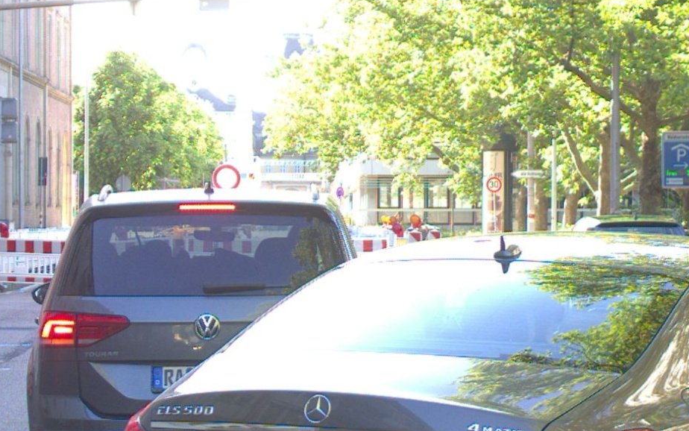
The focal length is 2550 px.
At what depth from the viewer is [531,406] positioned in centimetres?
680

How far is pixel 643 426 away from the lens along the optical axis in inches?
274

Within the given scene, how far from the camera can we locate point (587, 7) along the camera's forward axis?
216 ft

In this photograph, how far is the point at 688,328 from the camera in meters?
7.34

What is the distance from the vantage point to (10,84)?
7122 cm

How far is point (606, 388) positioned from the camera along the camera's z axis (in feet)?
22.7

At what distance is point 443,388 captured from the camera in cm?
694
